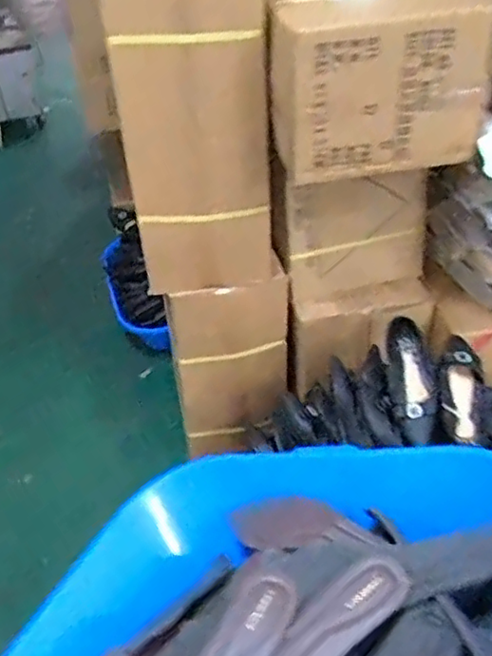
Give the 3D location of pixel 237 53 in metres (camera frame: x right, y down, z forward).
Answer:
(-0.013, -0.455, 1.035)

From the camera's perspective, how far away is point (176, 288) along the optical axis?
133.1cm

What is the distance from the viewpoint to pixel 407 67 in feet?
3.239

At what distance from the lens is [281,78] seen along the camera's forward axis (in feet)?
3.439

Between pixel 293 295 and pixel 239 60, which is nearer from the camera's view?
pixel 239 60

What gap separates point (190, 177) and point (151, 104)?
0.511 feet

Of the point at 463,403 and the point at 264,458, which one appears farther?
the point at 463,403

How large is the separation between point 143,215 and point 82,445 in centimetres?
102.1

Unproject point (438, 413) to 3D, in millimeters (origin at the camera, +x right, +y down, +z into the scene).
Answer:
(327, 144, 1117)

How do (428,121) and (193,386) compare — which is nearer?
(428,121)

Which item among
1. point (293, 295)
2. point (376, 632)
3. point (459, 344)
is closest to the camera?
point (376, 632)

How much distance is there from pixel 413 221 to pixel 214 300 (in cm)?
48.9

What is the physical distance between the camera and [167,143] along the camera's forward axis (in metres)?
1.134

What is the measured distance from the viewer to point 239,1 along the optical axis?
987 millimetres

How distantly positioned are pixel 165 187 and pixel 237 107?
202 millimetres

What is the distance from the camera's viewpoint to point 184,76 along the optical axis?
1059 mm

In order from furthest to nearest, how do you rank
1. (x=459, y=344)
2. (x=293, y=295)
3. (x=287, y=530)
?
(x=293, y=295) → (x=459, y=344) → (x=287, y=530)

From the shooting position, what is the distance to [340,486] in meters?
0.746

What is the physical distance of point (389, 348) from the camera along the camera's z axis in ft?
3.948

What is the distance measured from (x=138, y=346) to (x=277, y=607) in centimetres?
148.8

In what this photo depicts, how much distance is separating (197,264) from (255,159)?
254mm

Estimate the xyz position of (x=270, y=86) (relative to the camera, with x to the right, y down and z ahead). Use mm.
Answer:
(42, -419, 1088)

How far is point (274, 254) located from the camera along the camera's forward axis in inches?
53.36
